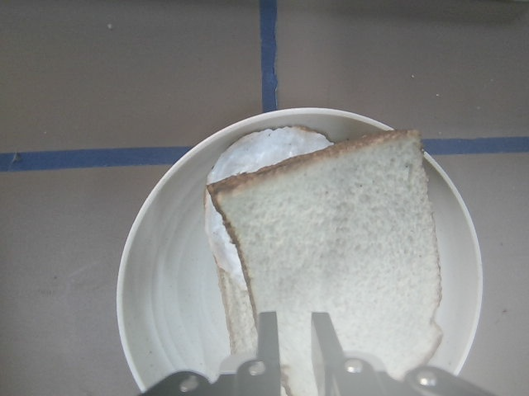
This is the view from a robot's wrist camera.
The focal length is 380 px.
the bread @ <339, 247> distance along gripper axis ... 2.7 centimeters
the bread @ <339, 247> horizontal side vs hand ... right
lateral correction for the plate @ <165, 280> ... left
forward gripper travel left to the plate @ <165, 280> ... 5.2 centimeters
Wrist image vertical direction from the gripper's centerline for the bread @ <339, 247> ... up
